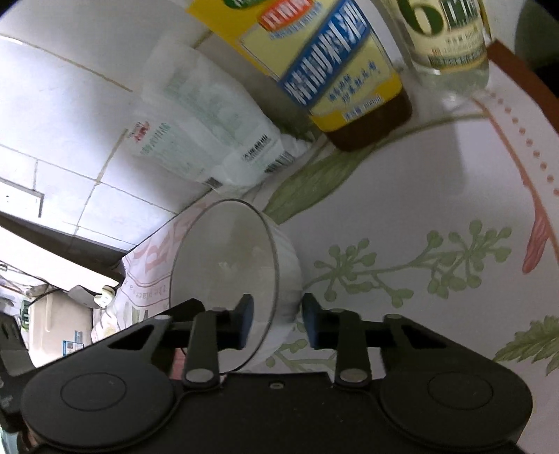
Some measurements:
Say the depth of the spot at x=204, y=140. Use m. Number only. 0.198
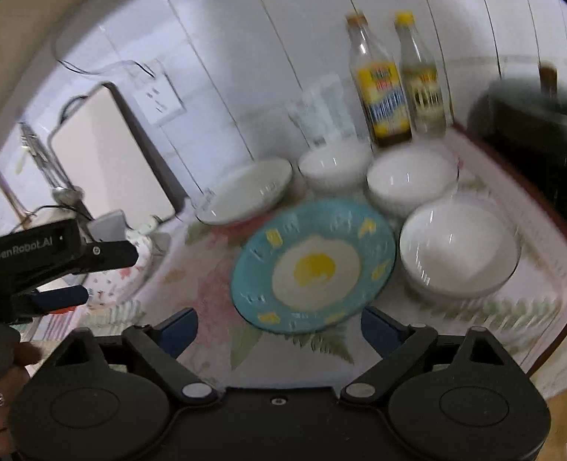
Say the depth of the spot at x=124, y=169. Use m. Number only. 0.558
